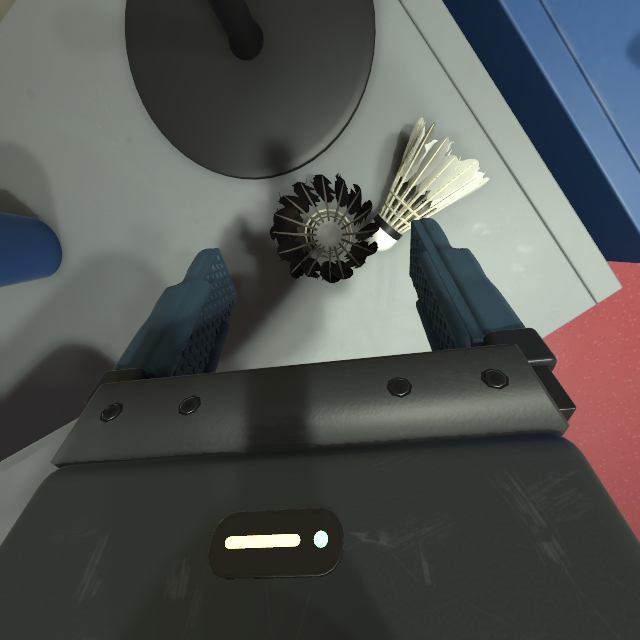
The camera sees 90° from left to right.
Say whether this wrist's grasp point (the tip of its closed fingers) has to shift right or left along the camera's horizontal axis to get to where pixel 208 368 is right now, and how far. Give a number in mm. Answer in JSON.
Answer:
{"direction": "left", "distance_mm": 41}

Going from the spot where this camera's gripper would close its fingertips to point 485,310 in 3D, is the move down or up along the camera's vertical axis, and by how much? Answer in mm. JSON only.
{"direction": "down", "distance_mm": 26}

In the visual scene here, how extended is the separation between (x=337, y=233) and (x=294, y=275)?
0.237 ft

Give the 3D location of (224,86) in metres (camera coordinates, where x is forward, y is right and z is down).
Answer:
(0.254, -0.077, -0.188)

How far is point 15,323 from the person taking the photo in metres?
0.33

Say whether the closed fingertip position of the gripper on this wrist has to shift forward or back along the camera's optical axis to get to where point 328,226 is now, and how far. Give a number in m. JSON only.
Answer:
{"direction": "forward", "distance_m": 0.104}

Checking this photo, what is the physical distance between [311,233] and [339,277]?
68 mm

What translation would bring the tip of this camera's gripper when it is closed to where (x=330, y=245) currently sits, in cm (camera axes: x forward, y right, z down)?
(10.8, 1.0, -3.3)

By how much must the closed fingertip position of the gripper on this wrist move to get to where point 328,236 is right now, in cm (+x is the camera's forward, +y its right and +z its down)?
(10.6, 0.8, -4.0)

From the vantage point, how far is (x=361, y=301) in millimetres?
293

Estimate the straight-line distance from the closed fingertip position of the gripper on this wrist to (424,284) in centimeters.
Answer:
5.3

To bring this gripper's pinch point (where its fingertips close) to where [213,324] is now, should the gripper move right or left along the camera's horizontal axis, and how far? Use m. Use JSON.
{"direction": "left", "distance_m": 0.042}

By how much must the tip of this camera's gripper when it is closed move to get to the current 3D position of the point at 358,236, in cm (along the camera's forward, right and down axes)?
(6.6, 2.8, -2.9)

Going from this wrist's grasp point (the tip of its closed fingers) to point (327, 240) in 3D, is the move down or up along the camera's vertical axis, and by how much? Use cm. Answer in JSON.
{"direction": "up", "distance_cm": 3.6}

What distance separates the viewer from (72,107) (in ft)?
0.89

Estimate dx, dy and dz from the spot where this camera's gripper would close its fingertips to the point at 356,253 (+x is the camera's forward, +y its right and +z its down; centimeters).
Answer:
(5.8, 2.6, -1.6)

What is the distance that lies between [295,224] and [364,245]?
0.05 metres

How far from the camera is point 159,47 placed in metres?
0.25

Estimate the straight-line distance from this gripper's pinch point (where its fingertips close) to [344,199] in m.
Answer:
0.07

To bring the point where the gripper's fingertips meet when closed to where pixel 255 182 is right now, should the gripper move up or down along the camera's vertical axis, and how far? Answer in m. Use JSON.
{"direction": "up", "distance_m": 0.091}
